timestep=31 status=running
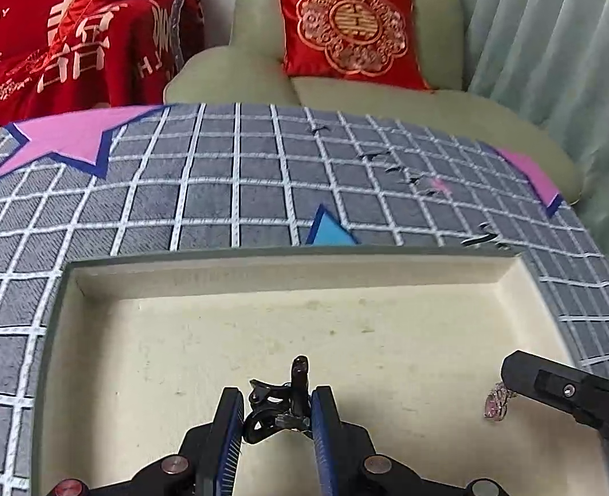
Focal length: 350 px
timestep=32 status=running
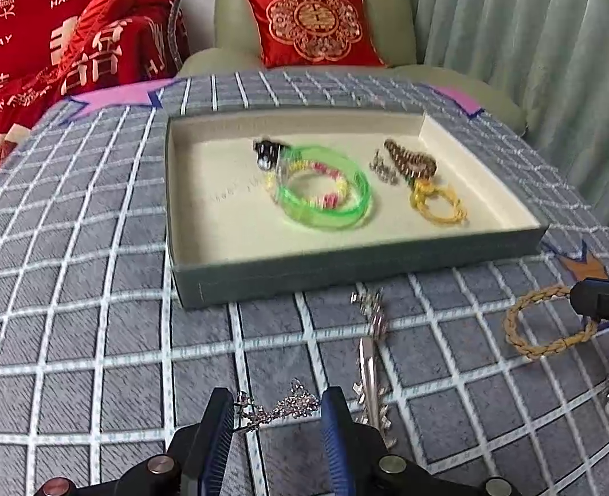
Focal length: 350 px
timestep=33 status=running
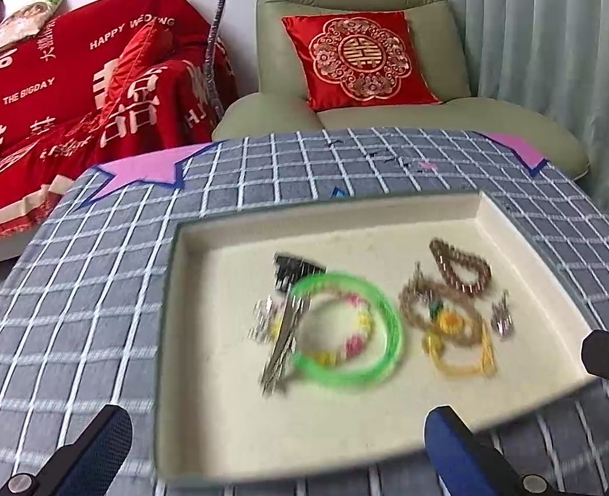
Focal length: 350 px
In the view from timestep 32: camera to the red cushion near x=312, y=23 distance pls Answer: Maybe 38.6 inches.
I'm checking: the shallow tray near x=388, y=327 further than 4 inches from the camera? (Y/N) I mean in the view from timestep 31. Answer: Y
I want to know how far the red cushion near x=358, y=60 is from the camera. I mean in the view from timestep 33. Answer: 38.0 inches or so.
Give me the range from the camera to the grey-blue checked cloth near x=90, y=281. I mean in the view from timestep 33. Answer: It's about 11.2 inches away.
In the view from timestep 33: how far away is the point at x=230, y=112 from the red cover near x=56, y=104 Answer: It's about 40.7 inches.
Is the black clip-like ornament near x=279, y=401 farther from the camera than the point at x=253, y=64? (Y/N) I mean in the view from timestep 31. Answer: N
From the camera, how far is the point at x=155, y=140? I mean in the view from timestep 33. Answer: The depth is 33.6 inches.
